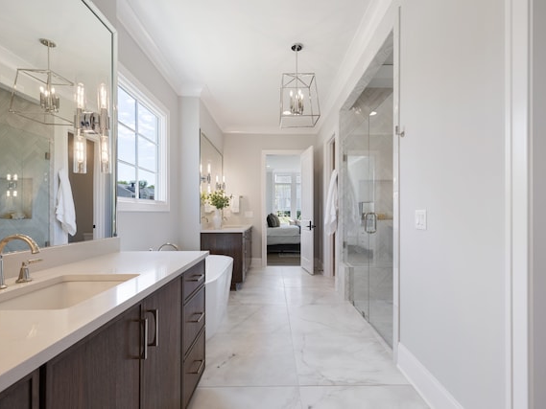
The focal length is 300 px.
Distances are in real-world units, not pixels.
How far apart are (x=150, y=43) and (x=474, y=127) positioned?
2819 millimetres

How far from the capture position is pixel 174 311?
1.34 m

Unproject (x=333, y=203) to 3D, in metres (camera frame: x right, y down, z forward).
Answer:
(0.83, -0.01, 4.10)

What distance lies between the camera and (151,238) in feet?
10.0

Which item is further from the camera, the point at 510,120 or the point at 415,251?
the point at 415,251

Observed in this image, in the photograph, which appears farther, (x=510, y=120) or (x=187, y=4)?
(x=187, y=4)

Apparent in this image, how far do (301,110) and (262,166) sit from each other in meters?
3.14

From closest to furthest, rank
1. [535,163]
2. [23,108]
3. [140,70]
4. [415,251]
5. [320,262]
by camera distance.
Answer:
[535,163]
[23,108]
[415,251]
[140,70]
[320,262]

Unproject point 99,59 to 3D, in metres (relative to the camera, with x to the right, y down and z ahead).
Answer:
(-1.04, -0.87, 1.81)

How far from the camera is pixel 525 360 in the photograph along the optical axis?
1013mm

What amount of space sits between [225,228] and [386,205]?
2.95 meters

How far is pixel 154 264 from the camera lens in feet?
4.78

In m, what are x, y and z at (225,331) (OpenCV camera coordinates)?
(-0.42, 1.13, 2.66)

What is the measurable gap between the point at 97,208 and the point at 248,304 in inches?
84.5

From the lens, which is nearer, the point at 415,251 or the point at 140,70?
the point at 415,251

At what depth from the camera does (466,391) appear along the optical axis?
1343 mm

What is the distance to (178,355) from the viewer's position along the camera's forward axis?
1402 millimetres

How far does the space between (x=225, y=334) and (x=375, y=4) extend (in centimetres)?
297

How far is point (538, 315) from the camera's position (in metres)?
1.00

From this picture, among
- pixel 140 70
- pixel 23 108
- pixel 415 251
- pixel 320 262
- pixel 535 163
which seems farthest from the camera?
pixel 320 262

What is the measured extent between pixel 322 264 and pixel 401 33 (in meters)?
3.97

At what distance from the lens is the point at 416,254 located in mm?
1817

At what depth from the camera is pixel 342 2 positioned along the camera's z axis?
2330 mm
